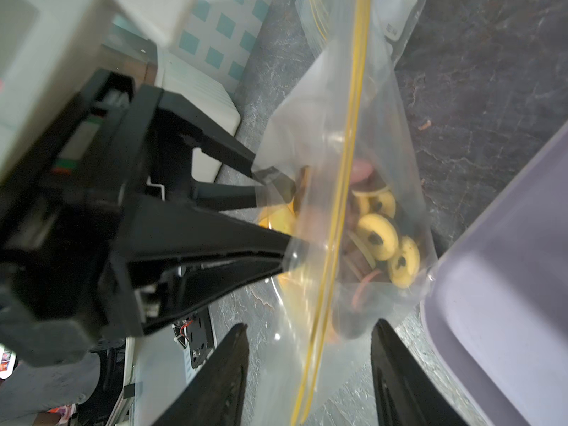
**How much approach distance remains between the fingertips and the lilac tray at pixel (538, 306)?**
0.8 inches.

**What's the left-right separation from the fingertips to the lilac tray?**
Right by 4.4 inches.

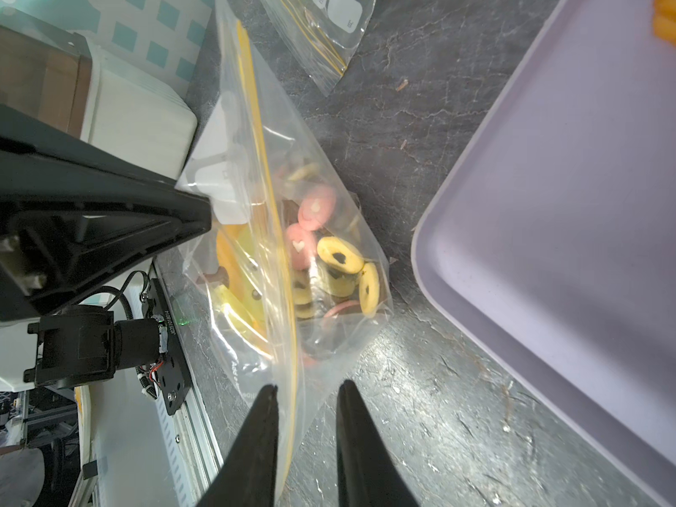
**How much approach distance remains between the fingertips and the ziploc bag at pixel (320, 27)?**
8.6 inches.

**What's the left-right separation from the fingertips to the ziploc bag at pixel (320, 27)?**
Right by 0.5 inches.

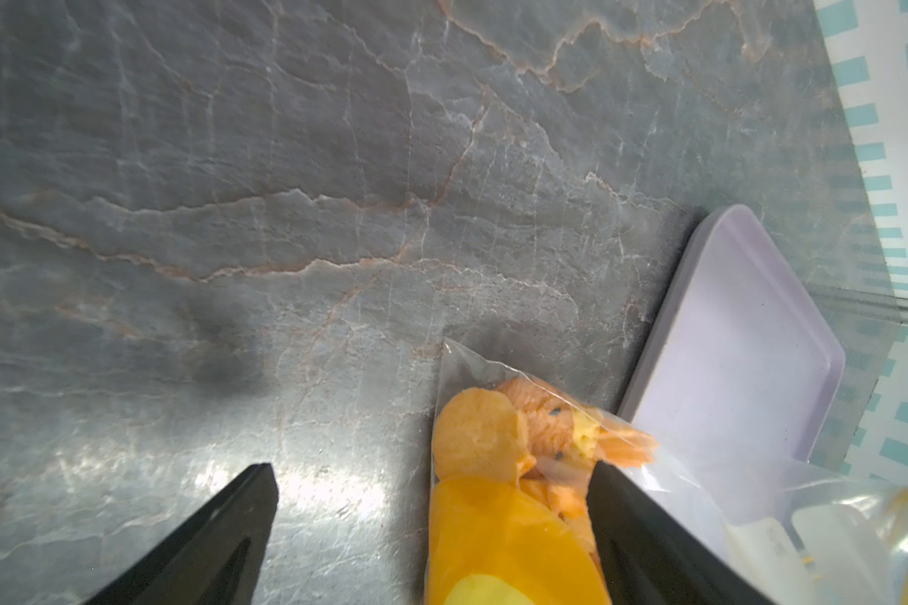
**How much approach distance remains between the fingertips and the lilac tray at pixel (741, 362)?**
6.5 inches.

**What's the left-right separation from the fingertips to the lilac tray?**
Right by 10.3 inches.

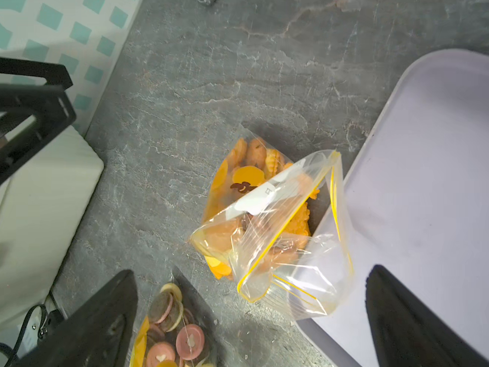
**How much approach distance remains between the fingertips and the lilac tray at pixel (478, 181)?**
4.1 inches.

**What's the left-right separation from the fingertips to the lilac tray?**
Right by 7.2 inches.

